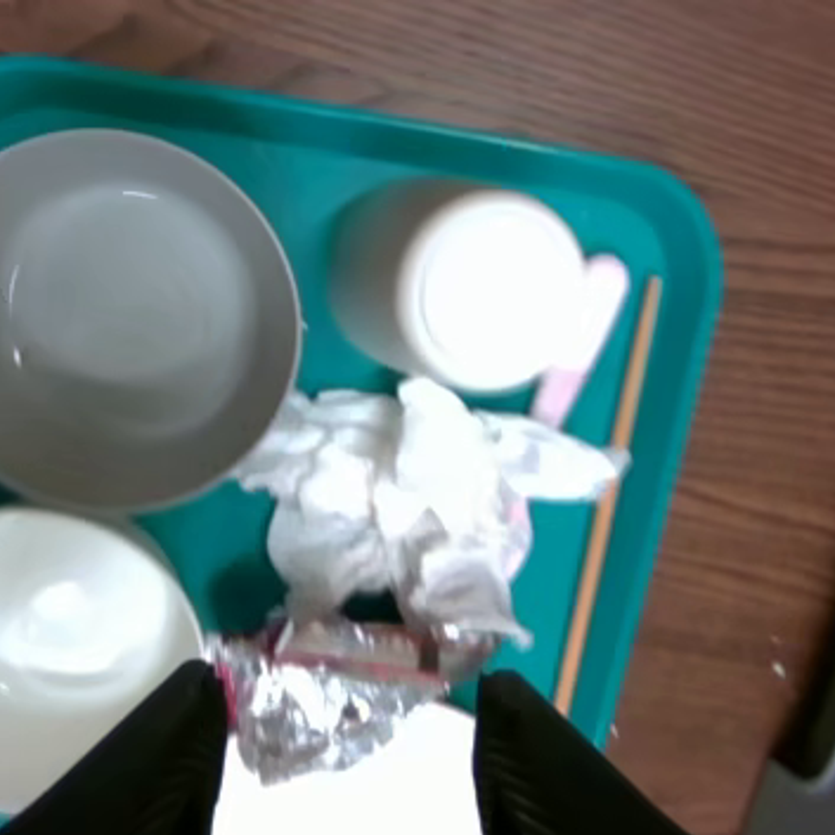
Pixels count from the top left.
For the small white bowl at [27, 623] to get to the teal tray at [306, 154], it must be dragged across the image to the right.
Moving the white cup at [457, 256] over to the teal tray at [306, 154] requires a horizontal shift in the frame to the left.
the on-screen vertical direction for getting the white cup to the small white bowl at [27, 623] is down
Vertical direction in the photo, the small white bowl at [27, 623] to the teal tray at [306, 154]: up.
